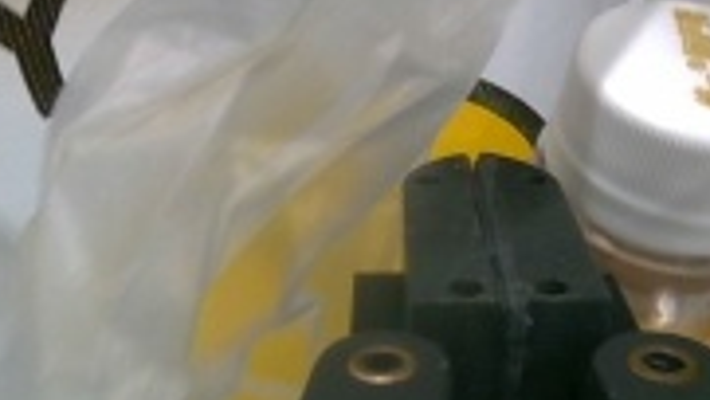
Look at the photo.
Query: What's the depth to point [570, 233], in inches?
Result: About 4 in.
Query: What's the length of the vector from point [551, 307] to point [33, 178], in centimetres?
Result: Around 27 cm, point to point.
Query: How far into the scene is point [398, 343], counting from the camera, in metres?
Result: It's roughly 0.08 m from the lens.
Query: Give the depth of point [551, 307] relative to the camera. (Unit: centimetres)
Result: The depth is 8 cm.
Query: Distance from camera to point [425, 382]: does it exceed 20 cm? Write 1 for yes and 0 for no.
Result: 0
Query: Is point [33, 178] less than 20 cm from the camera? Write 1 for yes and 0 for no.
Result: 0
